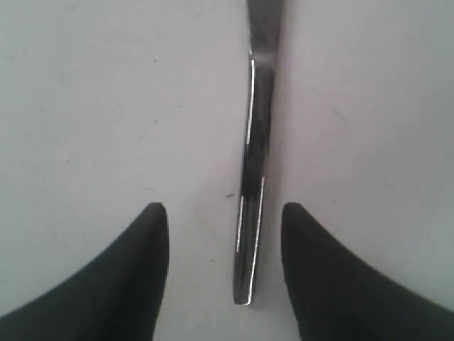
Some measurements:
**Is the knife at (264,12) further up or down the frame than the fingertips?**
The knife at (264,12) is further up in the frame.

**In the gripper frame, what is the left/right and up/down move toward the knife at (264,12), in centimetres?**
To center the knife at (264,12) on the tool axis, the gripper moves 1.7 centimetres to the right and 7.6 centimetres up.

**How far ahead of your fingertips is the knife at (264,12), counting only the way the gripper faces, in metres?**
Depth-wise, along the approach, the knife at (264,12) lies in front of the fingers by 0.054 metres.

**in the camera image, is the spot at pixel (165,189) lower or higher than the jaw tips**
The spot at pixel (165,189) is higher in the camera image.

